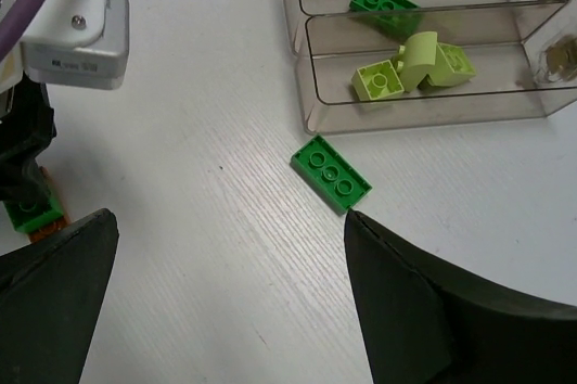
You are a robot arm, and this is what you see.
Would the gripper, opening to 8 cm, be too small for the green lego located at (342, 188)?
Answer: No.
To reach the green lego located at (342, 188), which way would the green brick located at (26, 220) need to slide across the image, right or left?
Answer: Right.
